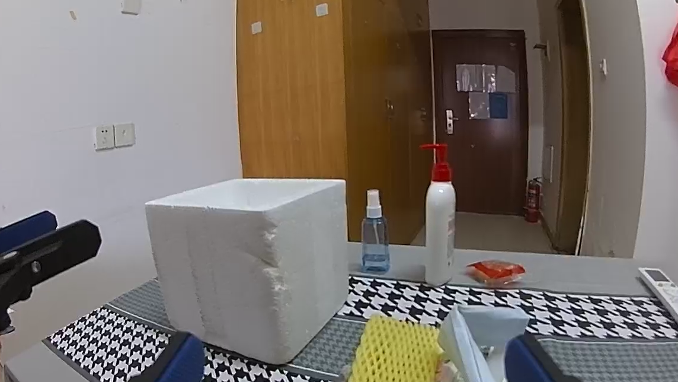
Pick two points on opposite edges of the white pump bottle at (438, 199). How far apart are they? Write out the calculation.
Actual size ≈ 19.9 cm
Edge pixels: (437, 143), (441, 284)
Apparent size = √((441 − 437)² + (284 − 143)²) = 141 px
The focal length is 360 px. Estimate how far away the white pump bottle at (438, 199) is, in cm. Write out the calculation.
Depth = focal length × actual size / apparent size = 360 × 19.9 / 141 = 50.8 cm
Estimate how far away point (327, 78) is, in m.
1.517
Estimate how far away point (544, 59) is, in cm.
298.8
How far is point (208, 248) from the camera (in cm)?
33.2
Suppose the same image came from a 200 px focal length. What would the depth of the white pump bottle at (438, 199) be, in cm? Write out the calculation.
Depth = focal length × actual size / apparent size = 200 × 19.9 / 141 = 28.2 cm
